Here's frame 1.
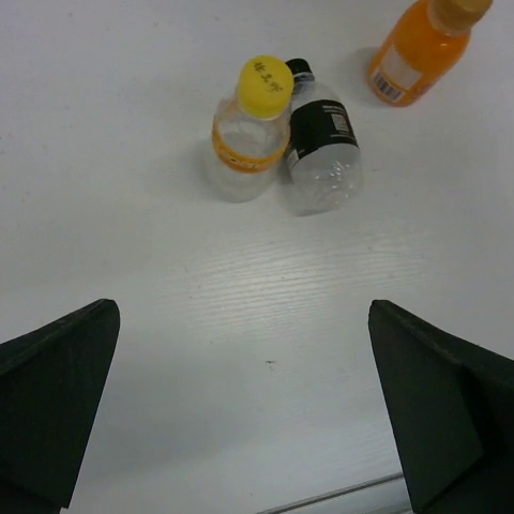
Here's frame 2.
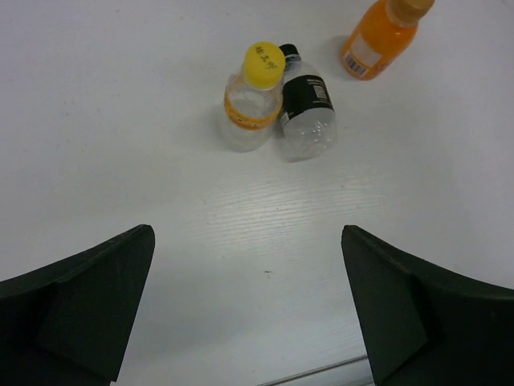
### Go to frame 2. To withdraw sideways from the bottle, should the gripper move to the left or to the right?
left

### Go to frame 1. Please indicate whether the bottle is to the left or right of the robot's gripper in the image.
right

